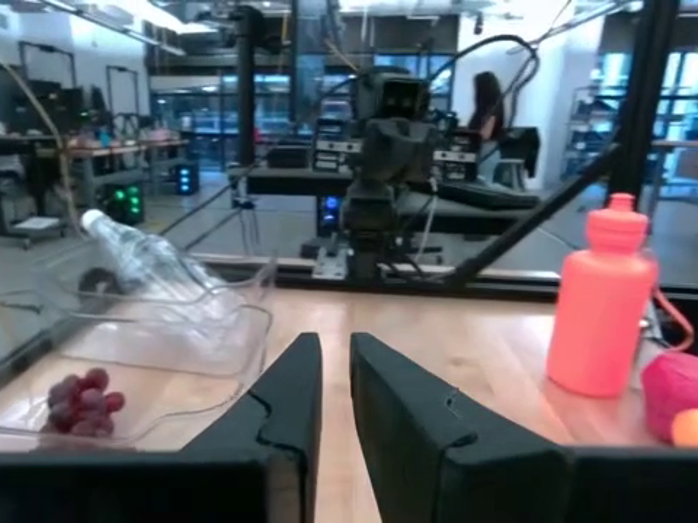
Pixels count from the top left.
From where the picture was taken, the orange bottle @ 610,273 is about 432 millimetres away.
